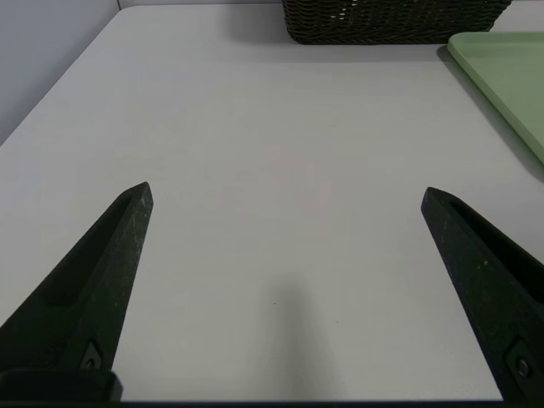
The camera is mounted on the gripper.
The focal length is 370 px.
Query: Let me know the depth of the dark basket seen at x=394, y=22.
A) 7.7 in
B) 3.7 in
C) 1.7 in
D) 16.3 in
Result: D
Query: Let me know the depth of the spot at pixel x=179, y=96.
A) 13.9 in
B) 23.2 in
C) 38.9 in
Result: A
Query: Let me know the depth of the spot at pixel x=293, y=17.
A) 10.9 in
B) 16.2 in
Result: B
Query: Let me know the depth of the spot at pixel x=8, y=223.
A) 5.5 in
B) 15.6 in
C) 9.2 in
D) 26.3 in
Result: C
